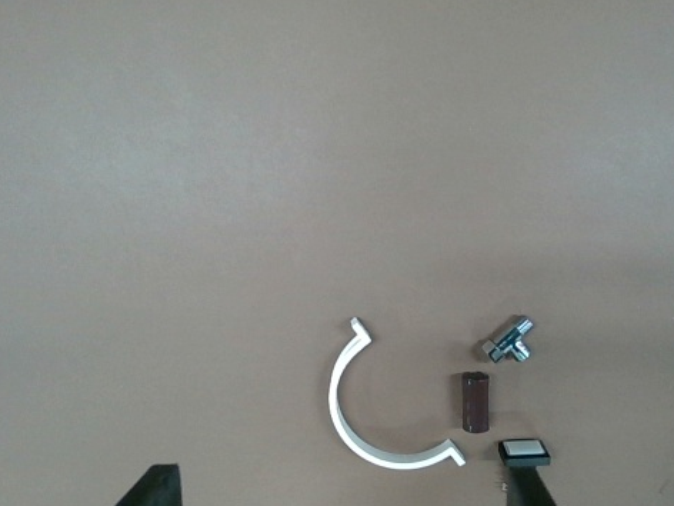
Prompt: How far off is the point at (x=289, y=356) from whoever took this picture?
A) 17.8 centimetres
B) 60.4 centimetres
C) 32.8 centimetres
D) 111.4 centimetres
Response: B) 60.4 centimetres

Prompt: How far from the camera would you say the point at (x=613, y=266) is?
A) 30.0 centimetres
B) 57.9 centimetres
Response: B) 57.9 centimetres

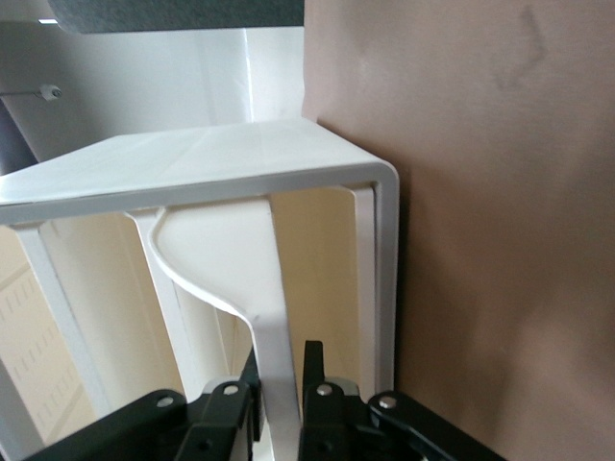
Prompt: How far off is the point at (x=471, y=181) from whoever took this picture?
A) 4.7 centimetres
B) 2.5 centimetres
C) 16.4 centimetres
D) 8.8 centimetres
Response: C) 16.4 centimetres

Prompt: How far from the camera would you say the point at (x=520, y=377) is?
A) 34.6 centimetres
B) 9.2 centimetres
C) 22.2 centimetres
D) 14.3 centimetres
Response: D) 14.3 centimetres

